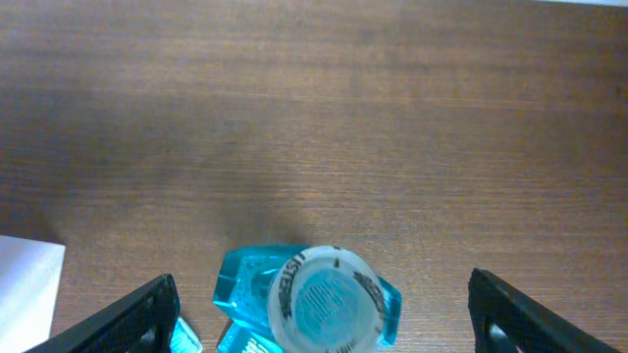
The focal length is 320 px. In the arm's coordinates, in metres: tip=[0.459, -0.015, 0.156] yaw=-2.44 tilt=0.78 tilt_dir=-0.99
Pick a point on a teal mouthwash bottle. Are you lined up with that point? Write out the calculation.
Teal mouthwash bottle: at (308, 303)
Spot straight below the gripper: (310, 292)
Gap right in the image ≈ -0.002 m
Gap up in the image ≈ -0.002 m
Image right, in the arm's axes = (cos(yaw), sin(yaw)) = (cos(-2.44), sin(-2.44)) = (-0.764, -0.645)
Image up, in the arm's axes = (-sin(yaw), cos(yaw)) = (0.645, -0.764)
Move = gap right * image right + gap up * image up = -0.002 * (-0.764, -0.645) + (-0.002) * (0.645, -0.764) = (0.000, 0.003) m
Goal = tip + move = (0.459, -0.015) + (0.000, 0.003) = (0.459, -0.012) m
Length of the move = sqrt(0.000^2 + 0.003^2) = 0.003 m
Lined up (within 0.02 m)? 0.003 < 0.02, so yes
